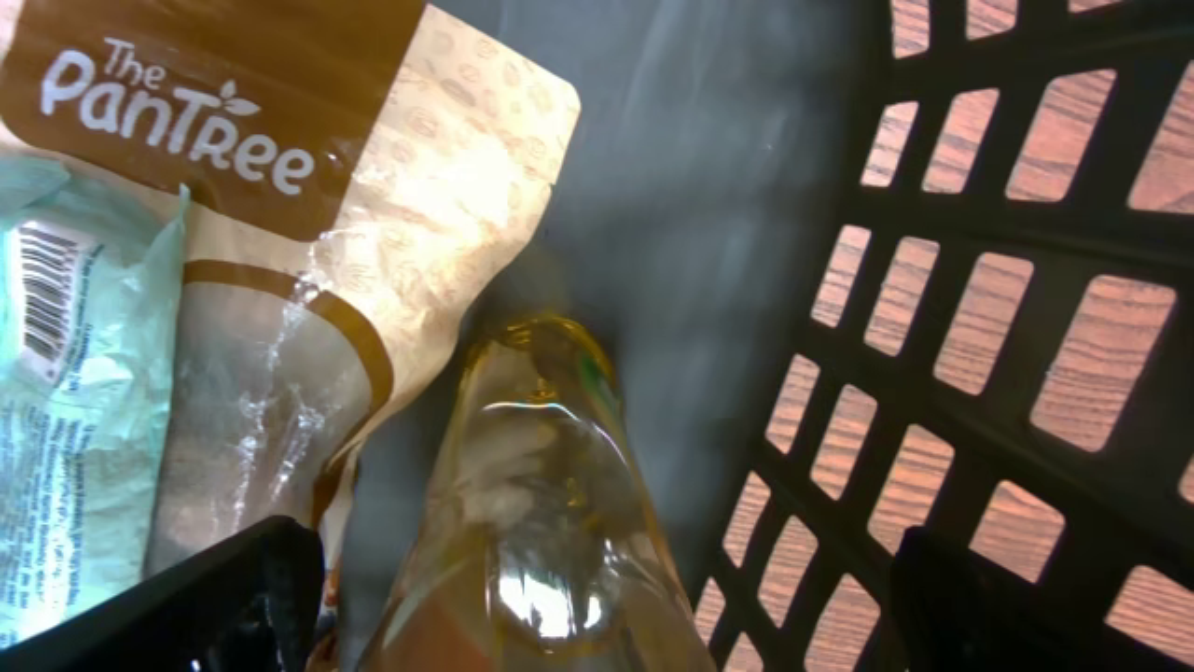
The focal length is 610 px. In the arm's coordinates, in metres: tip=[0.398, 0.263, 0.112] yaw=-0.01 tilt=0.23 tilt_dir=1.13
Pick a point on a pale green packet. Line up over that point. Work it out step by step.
Pale green packet: at (88, 251)
Spot straight below the gripper: (568, 379)
Gap right in the image ~ -0.091 m
Gap up in the image ~ 0.043 m
Image right, in the arm's axes = (cos(yaw), sin(yaw)) = (cos(-0.01), sin(-0.01)) = (1.000, -0.010)
Image up, in the arm's axes = (-sin(yaw), cos(yaw)) = (0.010, 1.000)
Move = gap right * image right + gap up * image up = -0.091 * (1.000, -0.010) + 0.043 * (0.010, 1.000) = (-0.091, 0.044) m
New position = tip + move = (0.398, 0.263) + (-0.091, 0.044) = (0.307, 0.307) m
Length of the move = sqrt((-0.091)**2 + 0.044**2) = 0.101 m
Lined up before moving (within 0.02 m)? 0.101 >= 0.02, so no
